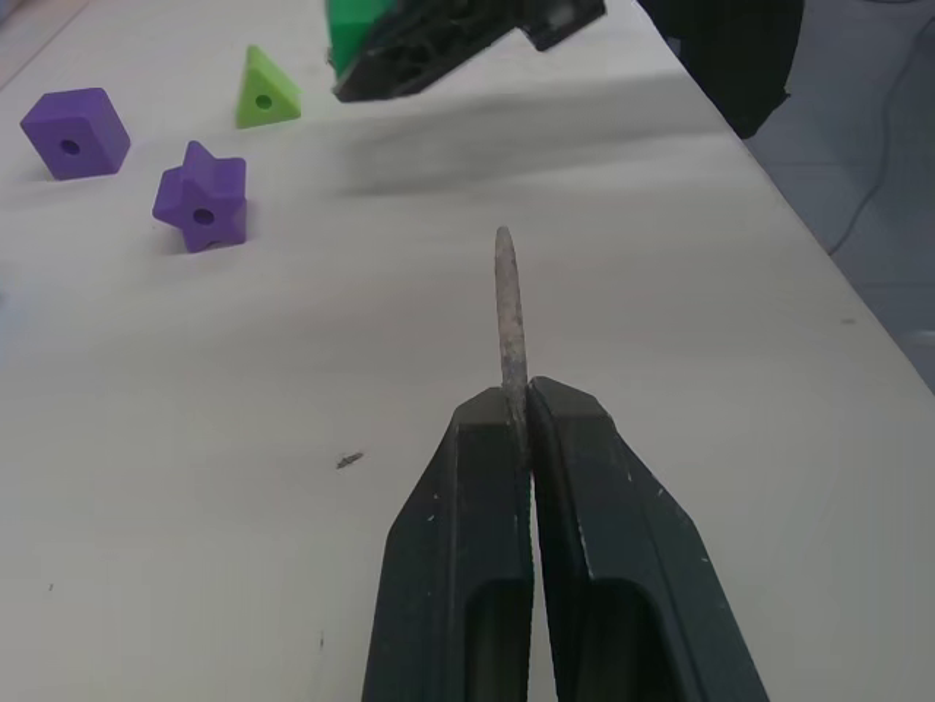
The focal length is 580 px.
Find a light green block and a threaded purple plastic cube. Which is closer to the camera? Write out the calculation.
Light green block: at (271, 101), depth ≈ 29.0 cm
Threaded purple plastic cube: at (202, 193), depth ≈ 20.9 cm
Comparison: 20.9 < 29.0
Answer: threaded purple plastic cube
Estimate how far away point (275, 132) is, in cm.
28.5
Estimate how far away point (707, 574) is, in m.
0.06
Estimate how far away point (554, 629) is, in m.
0.07
